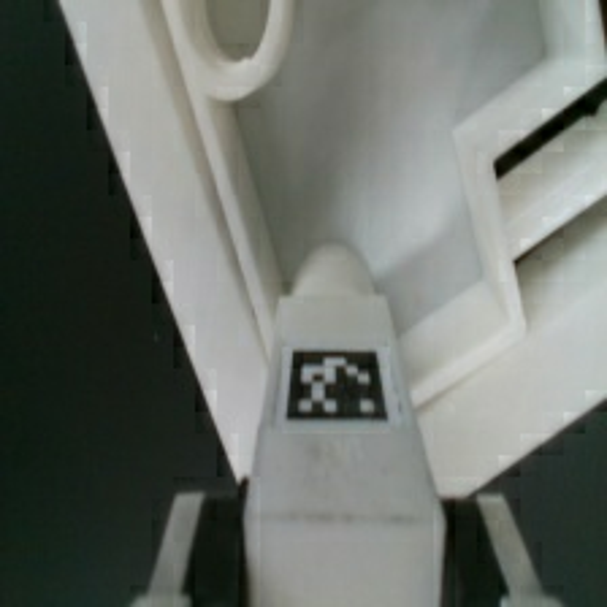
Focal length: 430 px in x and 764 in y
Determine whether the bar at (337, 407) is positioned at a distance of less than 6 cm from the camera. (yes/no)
no
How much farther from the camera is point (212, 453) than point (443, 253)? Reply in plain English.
Point (212, 453) is 2.3 cm farther back.
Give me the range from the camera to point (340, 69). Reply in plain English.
The depth is 14.3 cm.
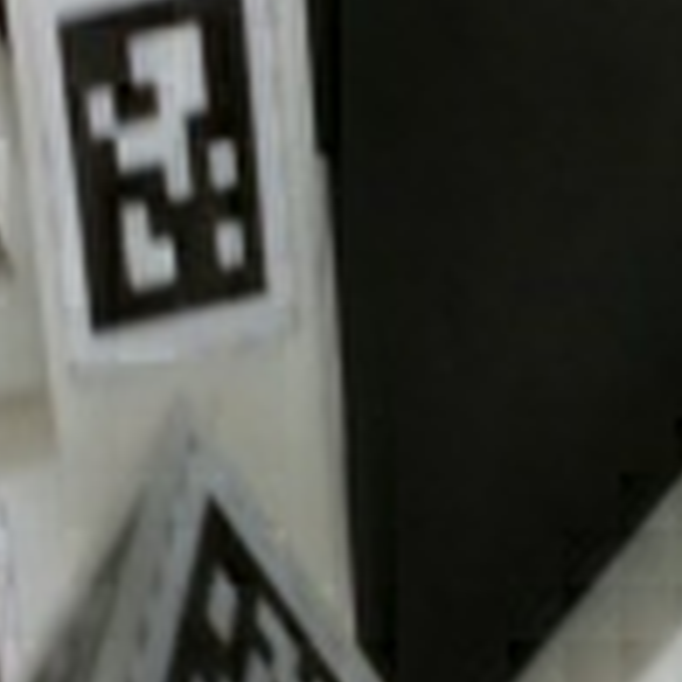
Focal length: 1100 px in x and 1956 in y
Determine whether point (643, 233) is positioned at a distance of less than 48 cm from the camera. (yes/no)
yes
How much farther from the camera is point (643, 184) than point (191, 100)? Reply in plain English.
Point (643, 184) is 10.4 cm farther back.
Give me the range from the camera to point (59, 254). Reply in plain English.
The depth is 11.9 cm.
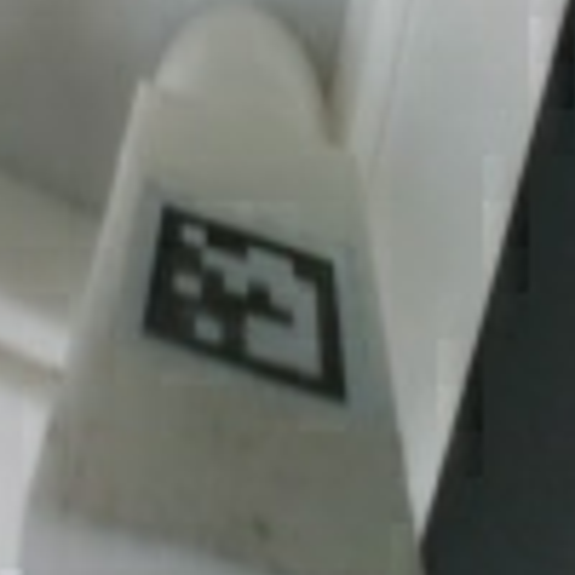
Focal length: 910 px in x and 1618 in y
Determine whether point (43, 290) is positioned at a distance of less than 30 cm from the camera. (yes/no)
yes
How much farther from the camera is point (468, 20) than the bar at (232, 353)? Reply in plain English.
Point (468, 20) is 3.7 cm farther back.
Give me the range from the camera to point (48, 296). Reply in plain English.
The depth is 14.1 cm.
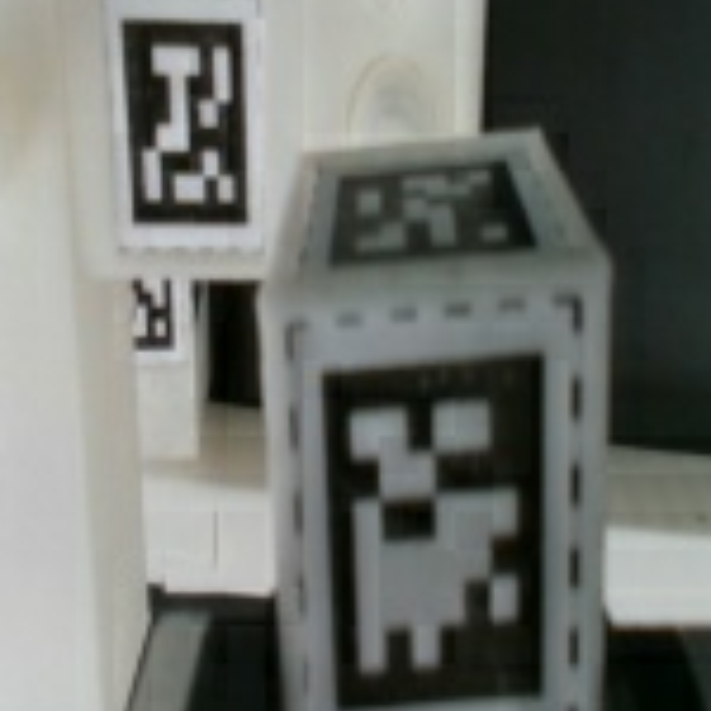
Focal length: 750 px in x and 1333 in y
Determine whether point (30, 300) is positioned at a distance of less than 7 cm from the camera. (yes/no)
no
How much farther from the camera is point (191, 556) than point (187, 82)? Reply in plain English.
Point (191, 556) is 10.0 cm farther back.
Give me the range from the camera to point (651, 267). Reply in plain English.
The depth is 23.6 cm.
